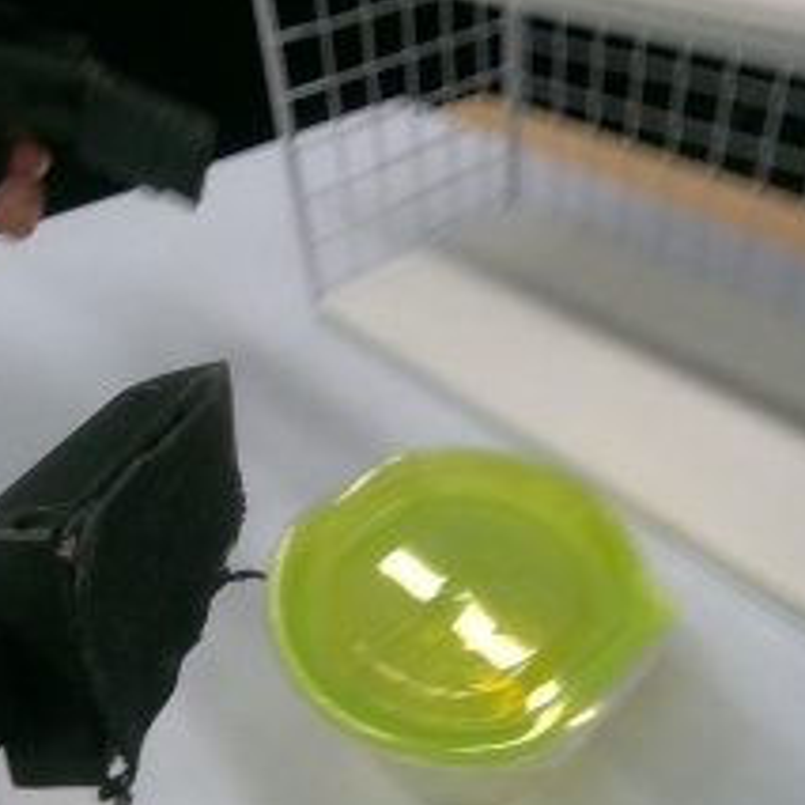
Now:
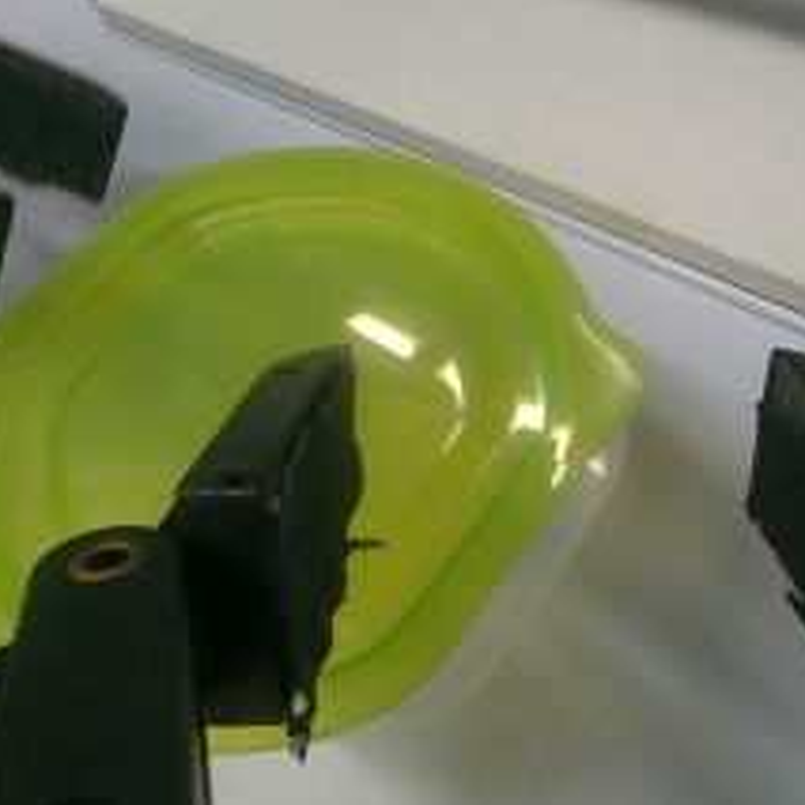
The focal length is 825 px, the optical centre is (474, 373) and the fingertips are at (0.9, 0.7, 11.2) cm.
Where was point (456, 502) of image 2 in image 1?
[541, 687]
